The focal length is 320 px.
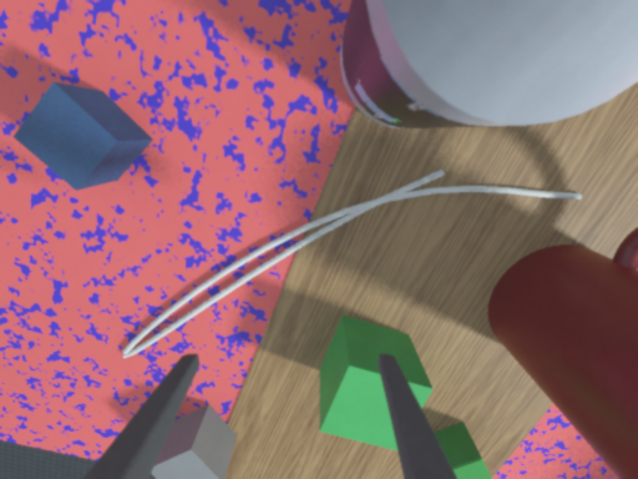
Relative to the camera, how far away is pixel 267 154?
17.3 cm

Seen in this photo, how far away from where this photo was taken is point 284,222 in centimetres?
18.5

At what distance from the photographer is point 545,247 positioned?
190 mm

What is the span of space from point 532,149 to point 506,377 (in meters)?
0.154

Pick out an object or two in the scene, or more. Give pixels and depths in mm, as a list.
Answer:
- block (82, 135): 139 mm
- cube (361, 384): 164 mm

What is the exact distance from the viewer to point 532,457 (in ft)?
0.812

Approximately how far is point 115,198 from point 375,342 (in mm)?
172

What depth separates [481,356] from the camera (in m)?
0.215

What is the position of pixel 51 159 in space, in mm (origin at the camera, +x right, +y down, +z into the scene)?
(-120, -36, 142)

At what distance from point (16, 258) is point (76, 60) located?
0.124 m

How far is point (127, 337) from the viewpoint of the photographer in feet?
0.691

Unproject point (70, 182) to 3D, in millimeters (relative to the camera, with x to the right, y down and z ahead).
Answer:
(-114, -26, 145)

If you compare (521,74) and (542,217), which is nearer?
(521,74)

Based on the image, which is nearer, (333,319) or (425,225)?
(425,225)

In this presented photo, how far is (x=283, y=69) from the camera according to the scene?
15.9cm

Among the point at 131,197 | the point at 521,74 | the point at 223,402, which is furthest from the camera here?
the point at 223,402

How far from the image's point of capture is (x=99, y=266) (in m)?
0.194
